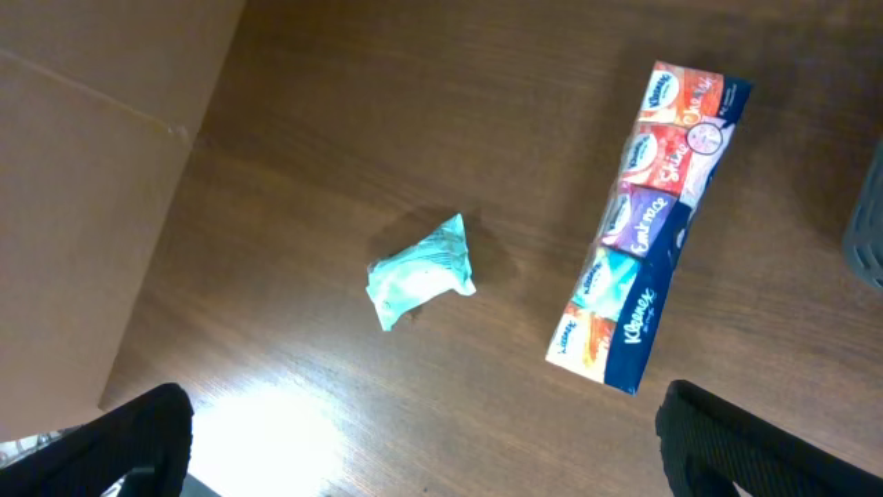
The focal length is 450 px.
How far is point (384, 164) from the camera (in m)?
0.50
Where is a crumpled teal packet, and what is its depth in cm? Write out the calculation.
Position in the image: (421, 271)
Opposite edges: (369, 296), (468, 252)
Size in pixels = √((468 - 369)² + (296 - 252)²) = 108 px
Real size ≈ 10.9 cm
Depth = focal length · real size / size in pixels = 450 · 10.9 / 108 = 45.4 cm
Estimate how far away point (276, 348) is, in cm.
52.0
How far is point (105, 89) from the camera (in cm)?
48.8
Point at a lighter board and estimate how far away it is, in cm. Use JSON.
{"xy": [83, 207], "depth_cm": 50.8}
